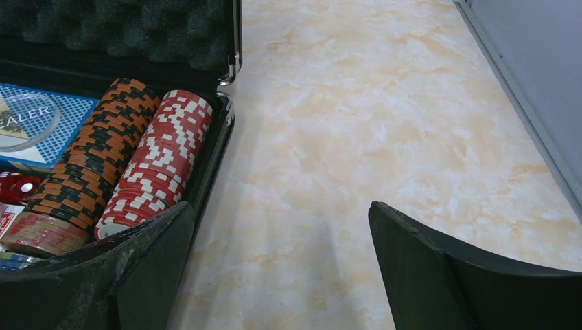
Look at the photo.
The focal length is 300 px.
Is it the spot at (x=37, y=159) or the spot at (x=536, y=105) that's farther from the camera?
The spot at (x=536, y=105), by depth.
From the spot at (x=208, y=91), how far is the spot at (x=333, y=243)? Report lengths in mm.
Roughly 148 mm in a straight line.
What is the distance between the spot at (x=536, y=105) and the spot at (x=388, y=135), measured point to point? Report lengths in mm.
About 194 mm apart.
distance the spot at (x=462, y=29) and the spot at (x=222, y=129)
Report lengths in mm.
~328 mm
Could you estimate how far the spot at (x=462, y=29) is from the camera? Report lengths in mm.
The camera is 359 mm from the spot at (x=462, y=29).
